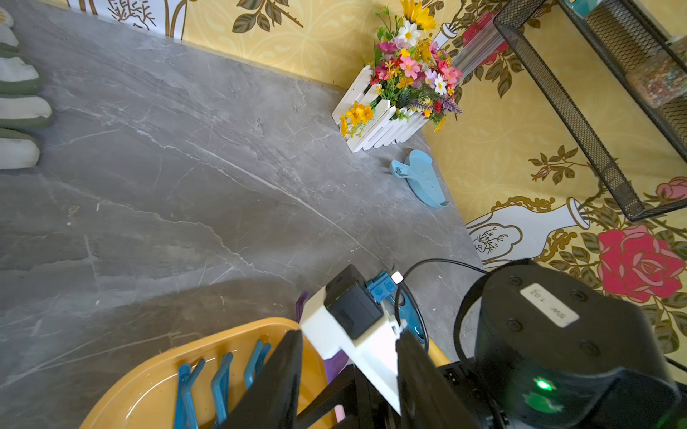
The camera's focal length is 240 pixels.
For this image, determine the depth of the spot at pixel <533, 78>. Use inches.
Roughly 17.9 inches.

Estimate depth: the spot at pixel <298, 190>. Use inches.
14.6 inches or so.

For this image, determine the depth of the spot at pixel <342, 320>. Use inches.
Somewhere near 5.7 inches.

Tell me by how much the spot at pixel <462, 251> is farther from the camera than the spot at pixel <444, 307>. Use inches.
The gap is 4.4 inches.

Looking at this photo, would you say the spot at pixel <222, 352> is nearer to the camera than the spot at pixel <525, 202>? Return a boolean.
true

Can you estimate how far the spot at pixel <533, 78> is from the spot at pixel <298, 190> in inches?
Approximately 19.1 inches.

